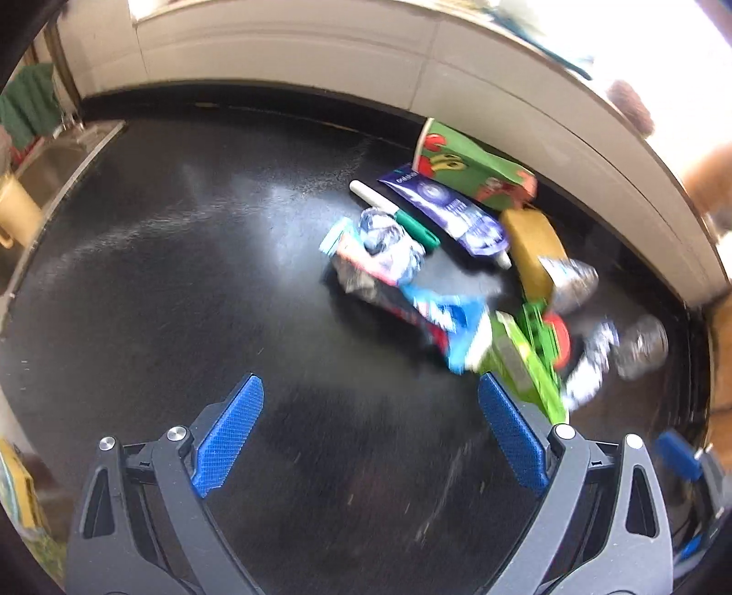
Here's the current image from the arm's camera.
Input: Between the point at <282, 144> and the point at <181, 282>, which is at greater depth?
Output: the point at <282, 144>
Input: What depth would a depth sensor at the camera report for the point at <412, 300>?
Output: 17.6 centimeters
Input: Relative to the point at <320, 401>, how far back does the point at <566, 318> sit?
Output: 6.2 centimeters
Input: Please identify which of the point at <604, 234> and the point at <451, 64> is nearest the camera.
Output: the point at <451, 64>
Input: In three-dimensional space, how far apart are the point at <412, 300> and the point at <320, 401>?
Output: 9.4 centimeters
